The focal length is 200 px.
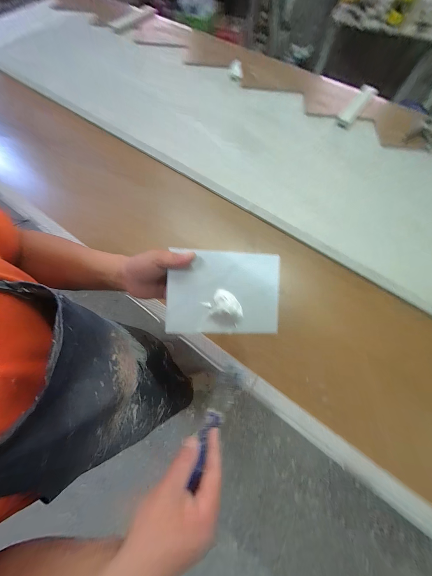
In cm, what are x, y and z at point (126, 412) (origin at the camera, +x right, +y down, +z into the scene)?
(-20.5, 28.6, 44.8)

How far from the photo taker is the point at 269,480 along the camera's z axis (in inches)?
42.99

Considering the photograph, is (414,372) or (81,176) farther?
(81,176)

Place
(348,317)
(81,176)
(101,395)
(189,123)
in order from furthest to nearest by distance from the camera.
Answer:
(189,123) > (81,176) > (348,317) > (101,395)

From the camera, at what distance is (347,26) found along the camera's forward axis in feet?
4.513

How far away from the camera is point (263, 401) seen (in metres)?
0.426

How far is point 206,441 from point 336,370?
35.7 centimetres

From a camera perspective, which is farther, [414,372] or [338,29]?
[338,29]

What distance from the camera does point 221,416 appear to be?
29.5cm

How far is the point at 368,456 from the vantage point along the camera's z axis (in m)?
0.395

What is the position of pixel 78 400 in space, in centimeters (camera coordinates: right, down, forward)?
(-19.1, 15.7, 27.2)

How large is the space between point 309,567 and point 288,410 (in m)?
1.280

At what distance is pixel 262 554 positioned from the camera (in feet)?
3.307

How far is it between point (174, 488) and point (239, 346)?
28.6 cm

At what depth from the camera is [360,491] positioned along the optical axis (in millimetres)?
1064

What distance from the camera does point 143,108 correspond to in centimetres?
108.5

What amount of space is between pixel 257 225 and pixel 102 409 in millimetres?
578

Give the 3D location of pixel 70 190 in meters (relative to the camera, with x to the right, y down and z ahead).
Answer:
(-0.601, -0.401, 0.807)

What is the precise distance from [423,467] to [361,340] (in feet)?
0.837

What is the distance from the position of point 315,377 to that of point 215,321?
12.30 inches

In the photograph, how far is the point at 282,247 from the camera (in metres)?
0.572

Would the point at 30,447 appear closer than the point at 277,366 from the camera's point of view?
Yes

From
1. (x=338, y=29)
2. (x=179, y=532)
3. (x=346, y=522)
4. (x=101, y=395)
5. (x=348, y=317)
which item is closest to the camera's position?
(x=179, y=532)
